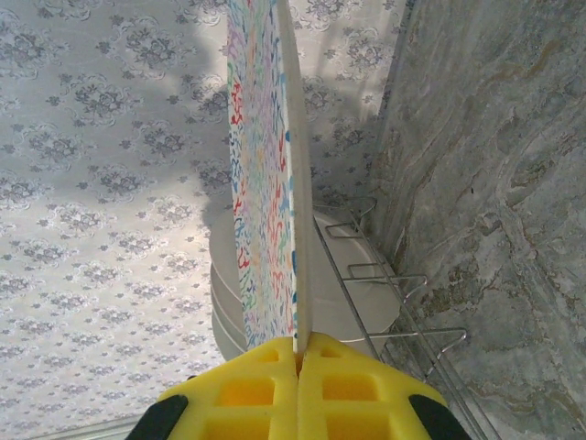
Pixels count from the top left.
Prompt: Is the surface at (96, 251) nearer to the camera than the surface at (52, 64), or the other way round?
Response: surface at (52, 64)

Prompt: Range to the surface at (380, 342) (centimeters)? Digits only.
Response: 43.3

Prompt: Given 20 centimetres, is the surface at (144, 125) nearer the camera than that? Yes or no?
Response: no

Prompt: Distance of the surface at (42, 311) from the lens (centimeters)? Digits only.
Response: 60.0

Prompt: Along the viewing direction, how far away is the surface at (555, 298) (centimeters)? Digits only.
Response: 27.0

Prompt: Give me the range from the camera to the surface at (484, 62). Use centimeters. Digits only.
Response: 31.3

Prompt: How far apart, point to point, are the surface at (380, 342) and the surface at (42, 311) (centimeters)? Digits only.
Response: 55.7

